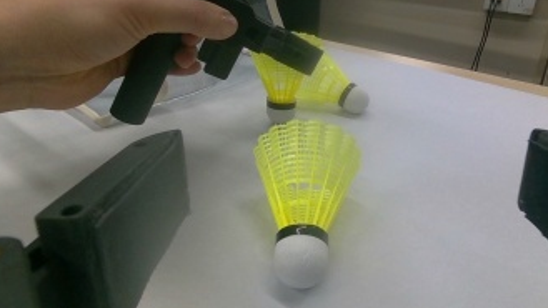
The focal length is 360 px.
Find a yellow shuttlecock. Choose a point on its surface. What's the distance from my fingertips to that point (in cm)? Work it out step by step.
Where the fingertips would meet: at (349, 140), depth ≈ 11.2 cm
Yellow shuttlecock: at (307, 154), depth ≈ 20.1 cm
Forward = object depth - fingertip depth = 20.1 - 11.2 = 8.9 cm
Right of the fingertips ≈ -1.6 cm
Down from the fingertips ≈ 1.3 cm
Total distance = √(forward² + right² + down²) = √(8.9² + (-1.6)² + 1.3²) = 9.1 cm
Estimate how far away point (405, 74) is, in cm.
46.1
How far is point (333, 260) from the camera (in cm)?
19.2
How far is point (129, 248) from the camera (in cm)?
6.0
